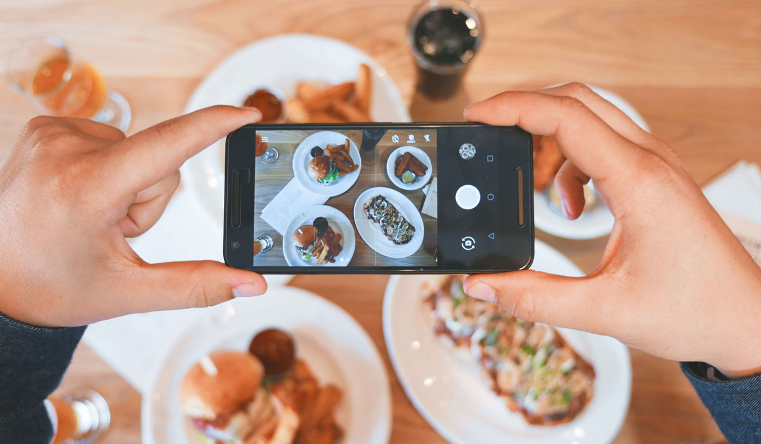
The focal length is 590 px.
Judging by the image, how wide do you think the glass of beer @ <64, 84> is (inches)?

2.7 in.

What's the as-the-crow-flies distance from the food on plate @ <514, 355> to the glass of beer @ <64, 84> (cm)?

58.7 cm.

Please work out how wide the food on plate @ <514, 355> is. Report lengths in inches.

3.6 in.

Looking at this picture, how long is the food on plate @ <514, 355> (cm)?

22.3 cm.

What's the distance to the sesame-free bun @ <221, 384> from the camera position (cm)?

63.0 cm.

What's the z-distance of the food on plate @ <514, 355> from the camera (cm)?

67.9 cm.

